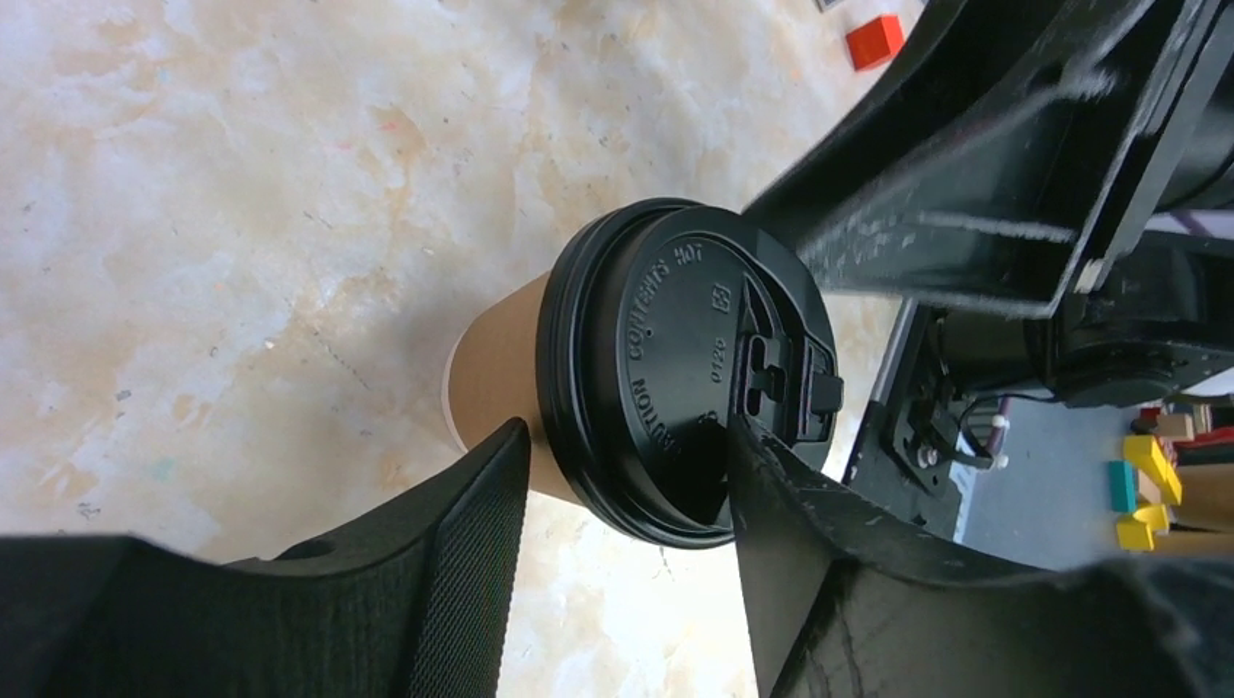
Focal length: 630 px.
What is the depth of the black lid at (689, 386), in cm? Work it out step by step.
True size ≈ 8.2 cm
Opposite edges: (653, 199), (720, 543)
Size in pixels = √((720 - 653)² + (543 - 199)²) = 350 px
Depth = focal length × true size / size in pixels = 630 × 8.2 / 350 = 14.8 cm
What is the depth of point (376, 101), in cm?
20.8
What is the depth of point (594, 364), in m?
0.131
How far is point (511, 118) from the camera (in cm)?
24.0
